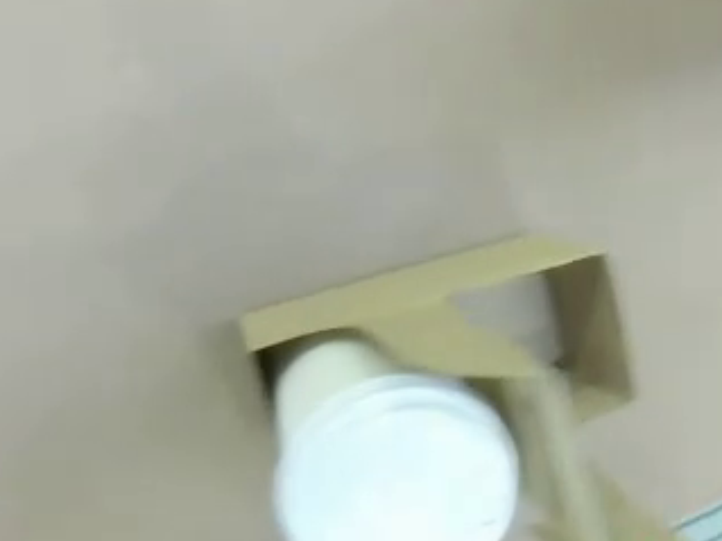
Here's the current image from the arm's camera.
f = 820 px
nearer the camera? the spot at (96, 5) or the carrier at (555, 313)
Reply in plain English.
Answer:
The spot at (96, 5) sits closer.
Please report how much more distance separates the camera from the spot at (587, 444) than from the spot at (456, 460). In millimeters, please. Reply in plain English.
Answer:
About 210 mm further away.
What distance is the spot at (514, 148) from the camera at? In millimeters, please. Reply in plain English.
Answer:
Roughly 466 mm from the viewpoint.
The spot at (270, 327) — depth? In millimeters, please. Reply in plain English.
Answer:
Somewhere near 402 mm.
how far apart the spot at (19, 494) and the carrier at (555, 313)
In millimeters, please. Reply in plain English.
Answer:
333 mm or so.
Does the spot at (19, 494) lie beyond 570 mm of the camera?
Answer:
no
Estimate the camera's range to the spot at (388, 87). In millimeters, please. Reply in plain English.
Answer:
That's 448 mm.
